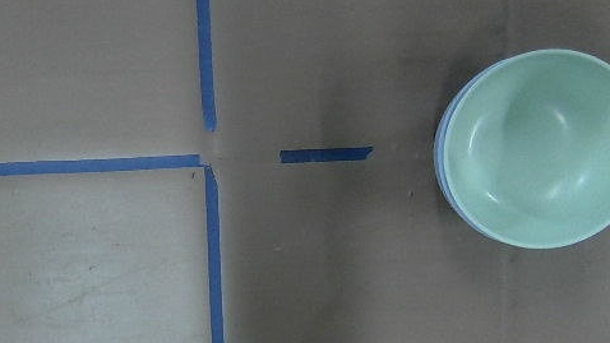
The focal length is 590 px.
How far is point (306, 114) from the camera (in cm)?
46.7
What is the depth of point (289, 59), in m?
0.46
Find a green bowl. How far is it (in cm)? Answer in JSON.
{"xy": [539, 144], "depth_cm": 46.2}
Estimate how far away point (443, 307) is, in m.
0.49
